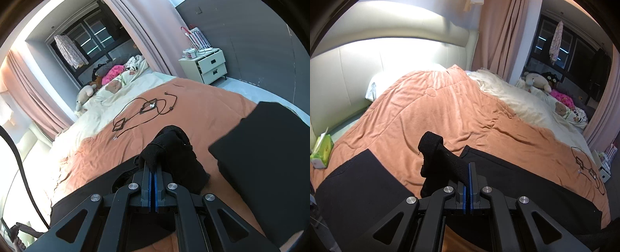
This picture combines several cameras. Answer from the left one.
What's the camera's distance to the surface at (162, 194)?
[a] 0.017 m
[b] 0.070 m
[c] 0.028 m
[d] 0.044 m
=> b
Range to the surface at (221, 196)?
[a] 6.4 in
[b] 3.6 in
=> a
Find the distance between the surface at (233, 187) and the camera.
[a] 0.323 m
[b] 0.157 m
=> b
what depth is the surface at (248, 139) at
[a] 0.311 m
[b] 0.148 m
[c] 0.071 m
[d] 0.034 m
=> b
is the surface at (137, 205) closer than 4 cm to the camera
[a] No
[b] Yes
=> a
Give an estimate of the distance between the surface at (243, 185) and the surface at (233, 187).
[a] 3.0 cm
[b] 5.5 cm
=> b
